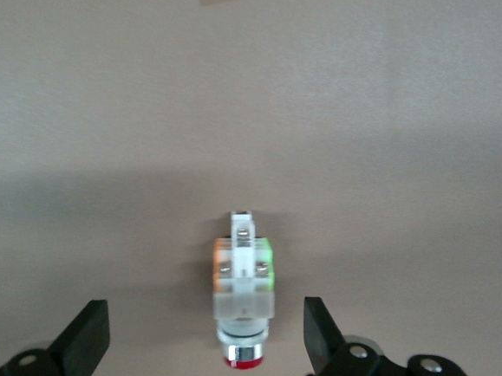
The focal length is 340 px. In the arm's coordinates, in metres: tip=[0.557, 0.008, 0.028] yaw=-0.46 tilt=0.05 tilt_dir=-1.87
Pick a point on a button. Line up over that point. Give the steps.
Button: at (244, 304)
Where the gripper would land: (211, 272)
Gap right in the picture: about 0.018 m
Gap up in the picture: about -0.002 m
Picture right, in the arm's axes = (cos(yaw), sin(yaw)) = (cos(-0.46), sin(-0.46)) = (0.896, -0.444)
Picture up, in the arm's axes = (-sin(yaw), cos(yaw)) = (0.444, 0.896)
Move = gap right * picture right + gap up * picture up = 0.018 * (0.896, -0.444) + (-0.002) * (0.444, 0.896) = (0.015, -0.010) m
Goal = tip + move = (0.557, 0.008) + (0.015, -0.010) = (0.572, -0.002) m
Distance to move = sqrt(0.015^2 + (-0.010)^2) = 0.018 m
Lined up before moving (within 0.02 m)? 0.018 < 0.02, so yes
